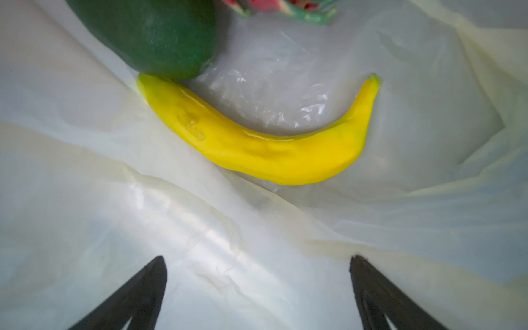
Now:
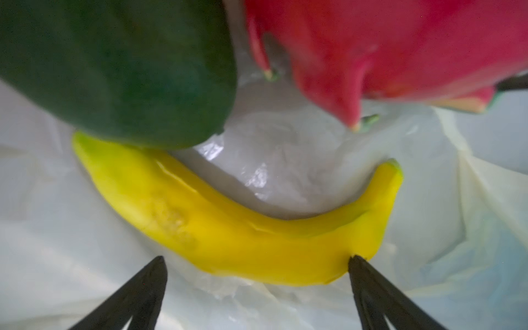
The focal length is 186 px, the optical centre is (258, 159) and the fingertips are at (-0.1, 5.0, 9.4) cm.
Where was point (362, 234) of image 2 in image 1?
[341, 139]
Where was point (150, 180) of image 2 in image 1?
[176, 97]
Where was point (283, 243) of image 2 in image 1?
[269, 144]
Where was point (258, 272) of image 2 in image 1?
[251, 165]
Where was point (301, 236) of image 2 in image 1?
[284, 140]
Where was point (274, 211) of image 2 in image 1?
[275, 133]
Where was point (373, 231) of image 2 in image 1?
[353, 137]
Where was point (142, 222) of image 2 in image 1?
[172, 123]
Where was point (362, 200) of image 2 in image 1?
[347, 113]
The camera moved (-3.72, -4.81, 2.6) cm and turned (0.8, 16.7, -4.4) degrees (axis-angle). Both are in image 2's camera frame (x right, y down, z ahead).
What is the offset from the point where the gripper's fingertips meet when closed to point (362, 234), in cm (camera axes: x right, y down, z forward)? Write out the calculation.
Match in image 1: (341, 139)
Lens distortion: small
With the camera's turn undone = (341, 139) rotated by (-0.8, -16.7, 4.4) degrees = (283, 147)
Shift in y = 147 - 234 = -87 px
Pixels from centre = 147 - 159 = -12 px
Depth = (focal length * move down - pixels from centre * move ahead) / shift = (186 * (-4.81) - (-12) * 2.6) / (-87) = (-894.66 - (-31.2)) / (-87) = -863.46 / (-87) = 9.9 cm
Right of the camera ≈ 5.6 cm
Down from the camera ≈ 3.8 cm
Offset = (right, down, depth) - fingertips = (5.6, 3.8, 9.9) - (-0.1, 5.0, 9.4) = (5.7, -1.2, 0.5) cm
Between the fingers? no
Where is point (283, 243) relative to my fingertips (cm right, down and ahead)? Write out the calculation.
Match in image 1: (269, 144)
Lens distortion: small
With the camera's turn undone = (269, 144) rotated by (-0.8, -16.7, 4.4) degrees = (215, 145)
Shift in y = 145 - 243 = -98 px
Pixels from centre = 145 - 159 = -14 px
Depth = (focal length * move down - pixels from centre * move ahead) / shift = (186 * (-4.81) - (-14) * 2.6) / (-98) = (-894.66 - (-36.4)) / (-98) = -858.26 / (-98) = 8.8 cm
Right of the camera ≈ 1.2 cm
Down from the camera ≈ 3.7 cm
Offset = (right, down, depth) - fingertips = (1.2, 3.7, 8.8) - (-0.1, 5.0, 9.4) = (1.3, -1.3, -0.6) cm
Between the fingers? maybe
